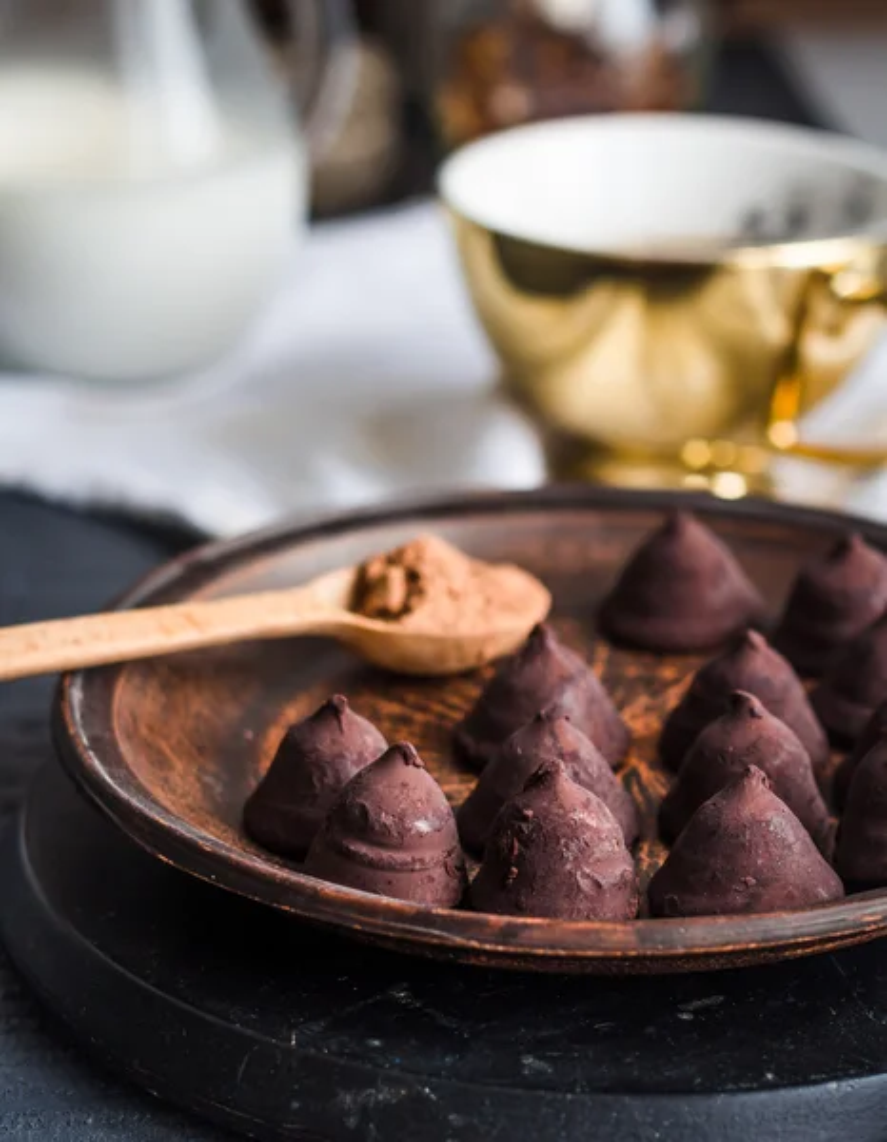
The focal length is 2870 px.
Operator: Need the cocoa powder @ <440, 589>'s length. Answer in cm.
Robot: 3.6
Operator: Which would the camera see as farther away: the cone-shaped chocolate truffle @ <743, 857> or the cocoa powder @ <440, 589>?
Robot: cocoa powder
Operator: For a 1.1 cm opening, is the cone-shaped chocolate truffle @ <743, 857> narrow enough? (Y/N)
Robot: N
